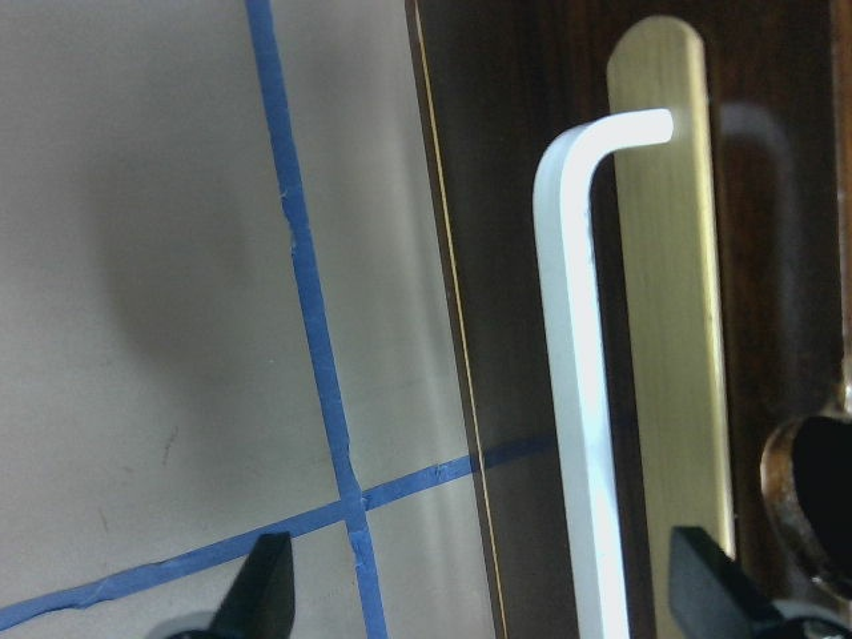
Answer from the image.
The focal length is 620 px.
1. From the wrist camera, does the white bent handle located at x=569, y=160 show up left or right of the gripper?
right
